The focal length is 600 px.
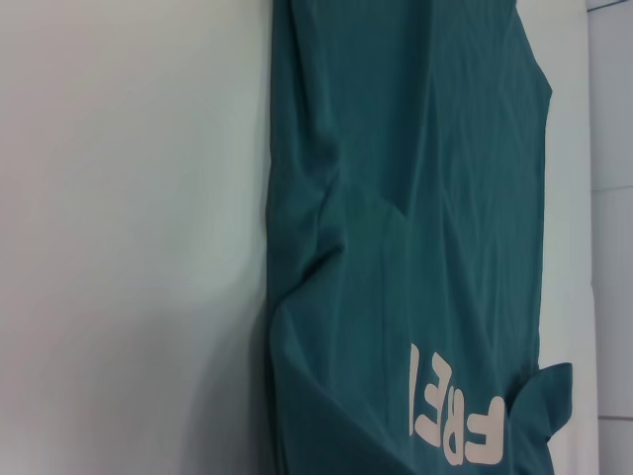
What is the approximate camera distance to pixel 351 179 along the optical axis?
0.942 ft

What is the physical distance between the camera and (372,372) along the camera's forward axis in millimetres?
305

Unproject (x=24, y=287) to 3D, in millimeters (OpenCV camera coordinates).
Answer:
(-78, 12, 166)

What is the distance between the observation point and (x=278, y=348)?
23.9cm

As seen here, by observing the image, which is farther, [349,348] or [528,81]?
[528,81]

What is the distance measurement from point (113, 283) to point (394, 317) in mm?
173

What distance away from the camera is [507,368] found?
53.0cm

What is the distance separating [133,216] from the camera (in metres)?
0.199

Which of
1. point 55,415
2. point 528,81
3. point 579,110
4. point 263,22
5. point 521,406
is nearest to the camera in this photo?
point 55,415

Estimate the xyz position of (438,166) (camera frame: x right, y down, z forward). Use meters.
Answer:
(0.086, -0.050, 0.405)

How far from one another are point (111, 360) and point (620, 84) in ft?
3.799

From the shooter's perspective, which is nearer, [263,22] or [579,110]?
[263,22]

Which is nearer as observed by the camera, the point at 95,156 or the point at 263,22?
the point at 95,156

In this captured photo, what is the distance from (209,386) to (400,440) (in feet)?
0.429

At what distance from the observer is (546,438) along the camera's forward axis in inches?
22.59

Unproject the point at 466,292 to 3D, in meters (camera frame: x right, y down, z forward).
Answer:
(0.112, 0.037, 0.434)

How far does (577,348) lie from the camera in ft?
2.648

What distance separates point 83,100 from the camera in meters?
0.187

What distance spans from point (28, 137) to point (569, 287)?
769 millimetres

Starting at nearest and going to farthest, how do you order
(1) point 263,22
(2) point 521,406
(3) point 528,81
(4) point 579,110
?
(1) point 263,22 → (2) point 521,406 → (3) point 528,81 → (4) point 579,110

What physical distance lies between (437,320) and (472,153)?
177 mm

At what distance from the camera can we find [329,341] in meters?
0.263

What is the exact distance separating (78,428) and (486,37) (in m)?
0.517
